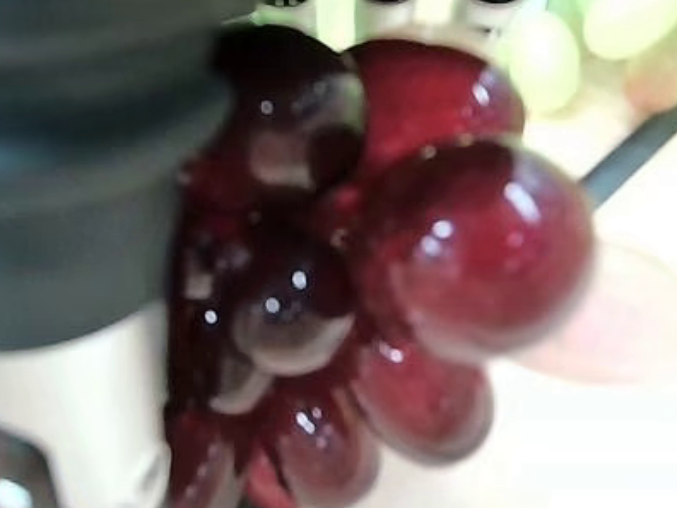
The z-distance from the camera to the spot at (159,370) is 72 mm.
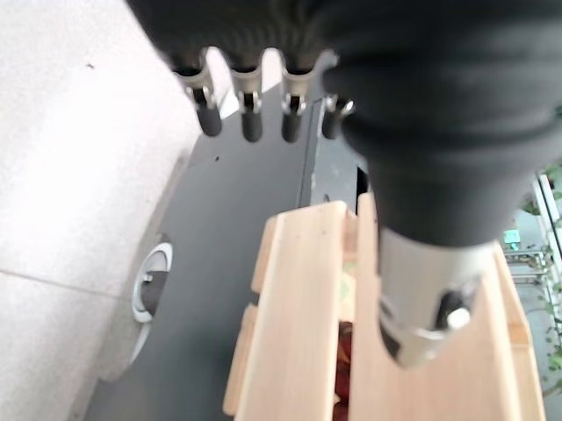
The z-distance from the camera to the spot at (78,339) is 445 mm.
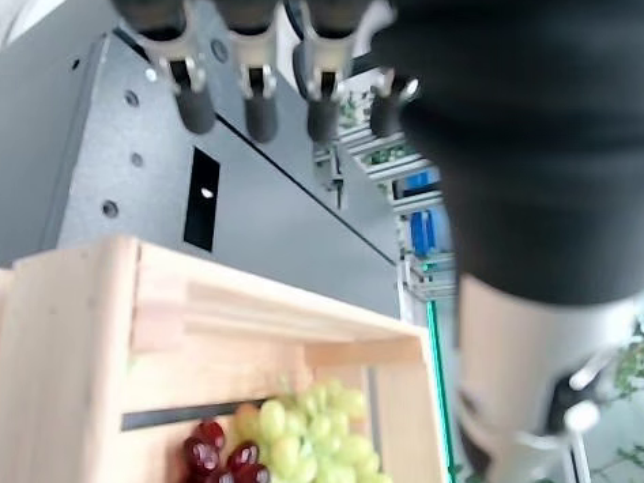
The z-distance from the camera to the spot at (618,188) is 60 mm.
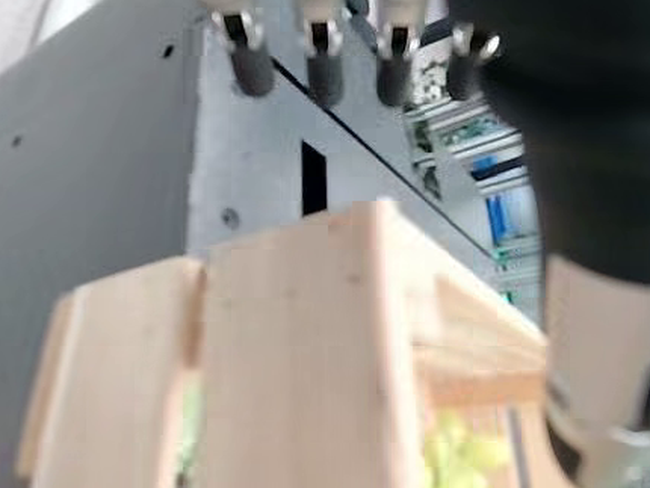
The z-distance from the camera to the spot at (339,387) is 102 mm.
